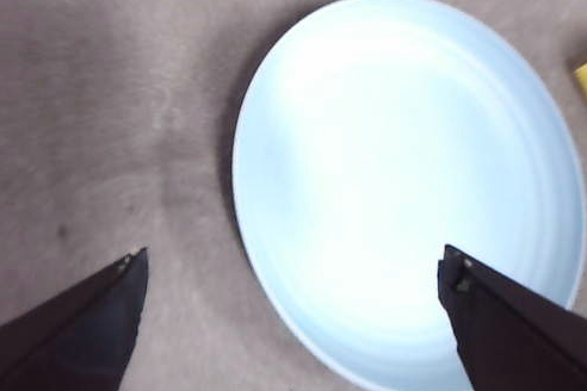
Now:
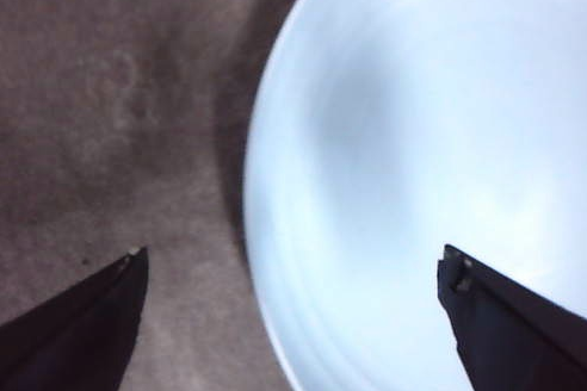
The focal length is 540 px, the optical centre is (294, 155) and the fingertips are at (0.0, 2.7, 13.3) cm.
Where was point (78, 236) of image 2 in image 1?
[127, 191]
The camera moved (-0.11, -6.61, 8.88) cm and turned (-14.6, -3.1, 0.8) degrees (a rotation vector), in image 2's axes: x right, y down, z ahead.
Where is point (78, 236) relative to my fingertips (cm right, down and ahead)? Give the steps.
In image 1: (127, 191)
Lens distortion: small
With the camera's turn undone = (127, 191) rotated by (14.6, 3.1, -0.8) degrees = (156, 55)
Disparity in y = 55 - 236 = -181 px
Pixels from centre = 55 - 155 = -100 px
Depth = (focal length * move down - pixels from centre * move ahead) / disparity = (540 * (-6.61) - (-100) * 8.88) / (-181) = (-3569.4 - (-888)) / (-181) = -2681.4 / (-181) = 14.8 cm
Right of the camera = (x - centre x) * depth / focal length = (78 - 294) * 14.8 / 540 = -5.9 cm
Down from the camera = (y - centre y) * depth / focal length = (236 - 155) * 14.8 / 540 = 2.2 cm
Offset = (right, down, depth) - fingertips = (-5.9, 2.2, 14.8) - (0.0, 2.7, 13.3) = (-5.9, -0.5, 1.5) cm
Would the fingertips close on that exact spot? no
